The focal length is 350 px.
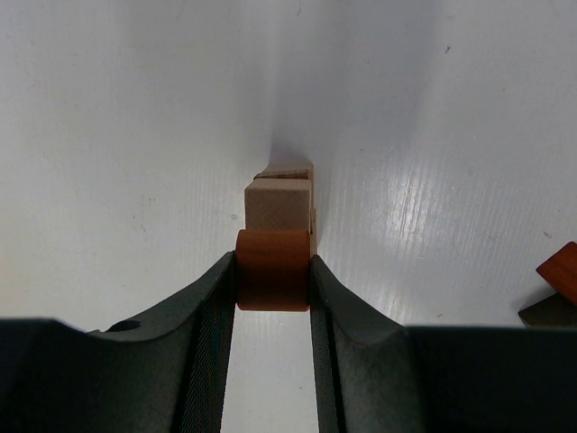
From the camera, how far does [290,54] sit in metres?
0.210

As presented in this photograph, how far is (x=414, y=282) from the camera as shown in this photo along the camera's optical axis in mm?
247

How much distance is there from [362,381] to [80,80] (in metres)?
0.250

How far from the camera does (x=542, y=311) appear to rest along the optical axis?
0.782 ft

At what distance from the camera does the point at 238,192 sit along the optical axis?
9.35 inches

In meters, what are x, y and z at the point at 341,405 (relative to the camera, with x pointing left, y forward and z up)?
(-0.010, 0.067, -0.036)

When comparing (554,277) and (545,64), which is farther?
(554,277)

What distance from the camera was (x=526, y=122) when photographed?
0.211m

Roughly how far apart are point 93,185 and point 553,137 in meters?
0.300

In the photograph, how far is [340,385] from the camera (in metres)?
0.063

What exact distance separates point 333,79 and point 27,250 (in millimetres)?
252

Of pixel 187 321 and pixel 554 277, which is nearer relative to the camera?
pixel 187 321

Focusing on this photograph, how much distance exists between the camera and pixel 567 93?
0.205 metres

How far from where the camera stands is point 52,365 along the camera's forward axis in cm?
3.9

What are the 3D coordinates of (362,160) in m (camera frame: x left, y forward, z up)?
(-0.048, 0.225, 0.037)

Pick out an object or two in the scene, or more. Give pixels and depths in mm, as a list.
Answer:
- reddish-brown rounded block (273, 270): 141 mm

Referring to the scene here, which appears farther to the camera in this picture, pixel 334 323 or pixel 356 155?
pixel 356 155

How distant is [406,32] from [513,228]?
0.468 feet
